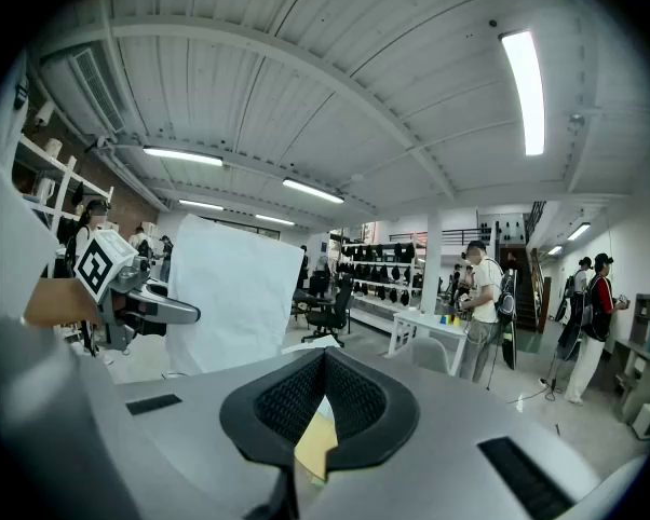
Input: How far away from the viewer does point x=341, y=128 sit? I need it in m. Leave out the unit.
Output: 1.70
Input: How far away from the viewer does point x=261, y=170 sit? I need it in m. Leave out the unit.
Output: 2.54
Input: Please verify whether the lens is less than 2.1 m from point x=314, y=283. Write 1 for yes and 0 for no.
Output: 0
Input: Let me check the distance from point x=444, y=319 to point x=261, y=170. I need it in m. Leave out the unit.
Output: 3.37
Input: What's the depth to point x=444, y=319? I need it in m. Leave out the unit.
Output: 1.41
Input: how far apart point x=341, y=128 and point x=314, y=283
I need it in m. Leave out the unit.
Output: 2.75
